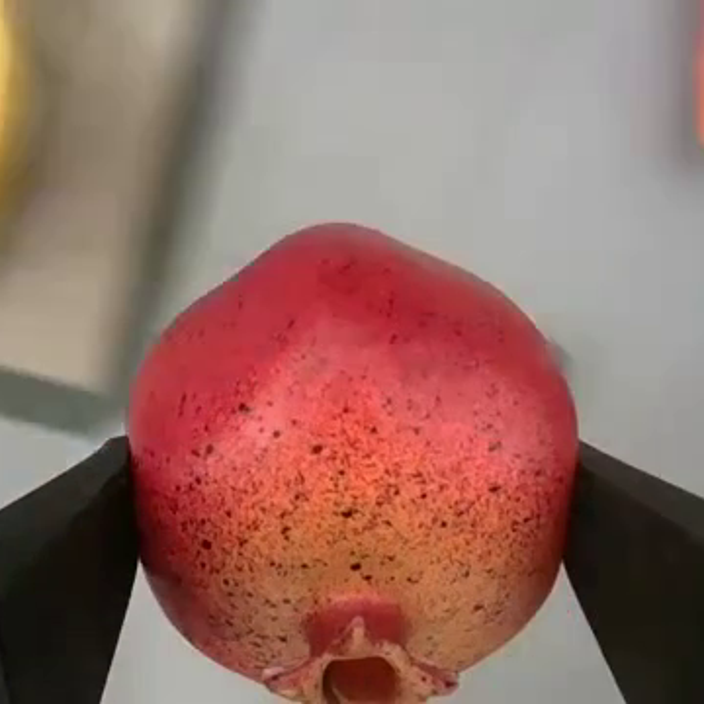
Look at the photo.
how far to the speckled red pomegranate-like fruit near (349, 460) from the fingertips 3 cm.
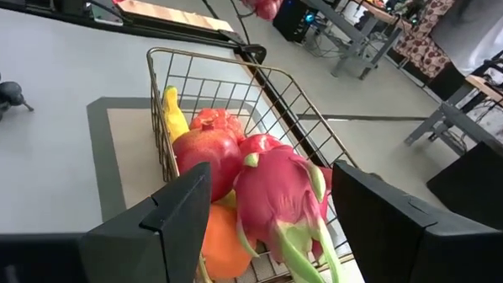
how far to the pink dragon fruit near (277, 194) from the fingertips 12 cm.
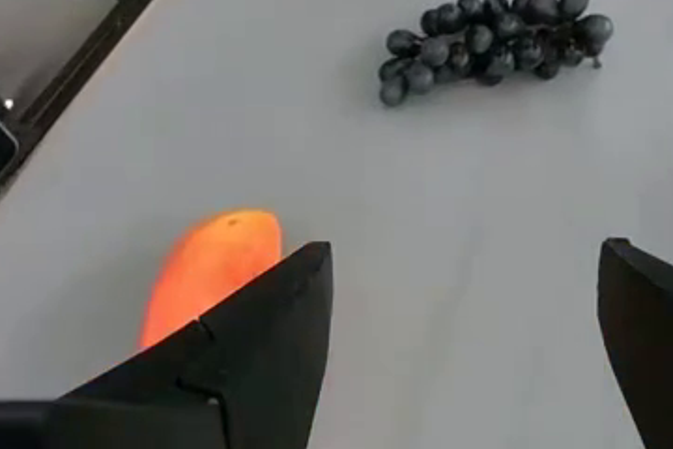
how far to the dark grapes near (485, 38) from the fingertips 27 cm.
